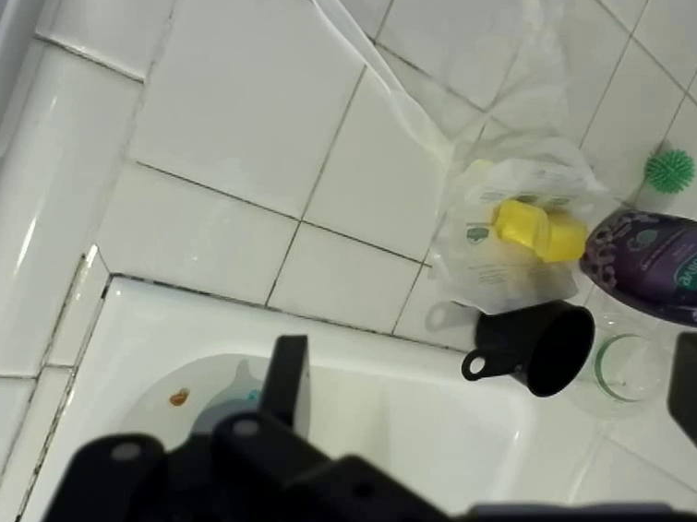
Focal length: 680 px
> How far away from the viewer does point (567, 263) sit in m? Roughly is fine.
Around 0.57 meters.
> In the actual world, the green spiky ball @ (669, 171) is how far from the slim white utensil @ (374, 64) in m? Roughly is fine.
Around 0.35 meters.
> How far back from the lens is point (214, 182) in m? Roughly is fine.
Around 0.36 meters.
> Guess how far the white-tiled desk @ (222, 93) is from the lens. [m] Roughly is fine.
Around 0.34 meters.
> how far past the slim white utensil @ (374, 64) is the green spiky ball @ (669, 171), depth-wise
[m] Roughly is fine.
Around 0.22 meters.
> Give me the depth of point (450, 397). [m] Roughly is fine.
Around 0.60 meters.
